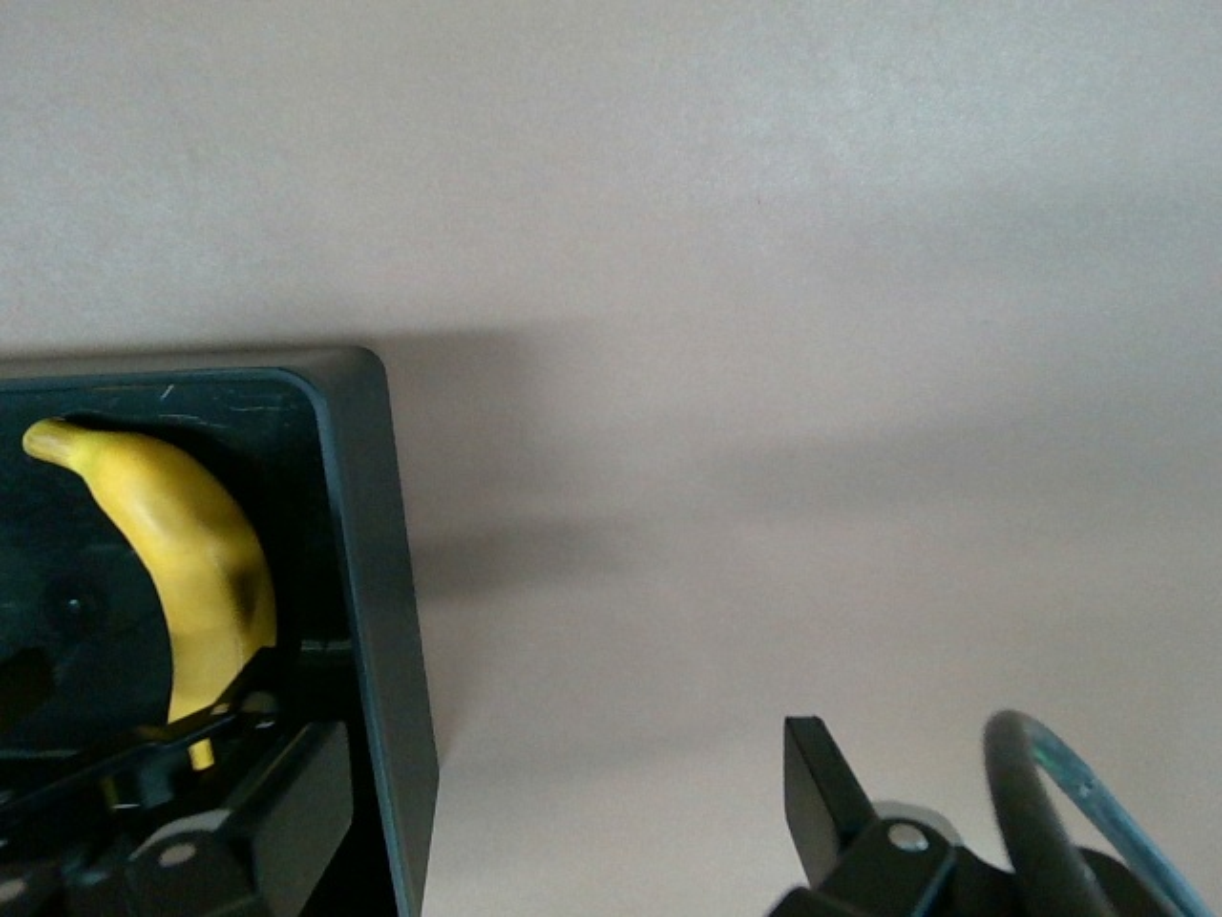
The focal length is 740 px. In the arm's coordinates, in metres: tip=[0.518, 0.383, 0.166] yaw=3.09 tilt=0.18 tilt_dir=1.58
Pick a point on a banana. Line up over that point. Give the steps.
Banana: at (188, 533)
Spot straight below the gripper: (581, 490)
Error right in the image ≈ -0.144 m
Error up in the image ≈ 0.003 m
Image right, in the arm's axes = (cos(yaw), sin(yaw)) = (cos(3.09), sin(3.09)) = (-0.999, 0.052)
Image up, in the arm's axes = (-sin(yaw), cos(yaw)) = (-0.052, -0.999)
Move = error right × image right + error up × image up = -0.144 × (-0.999, 0.052) + 0.003 × (-0.052, -0.999) = (0.144, -0.010) m
Goal = tip + move = (0.518, 0.383) + (0.144, -0.010) = (0.662, 0.373) m
Distance to move = √(0.144² + (-0.010)²) = 0.144 m
Lined up already (within 0.02 m)? 0.144 ≥ 0.02, so no
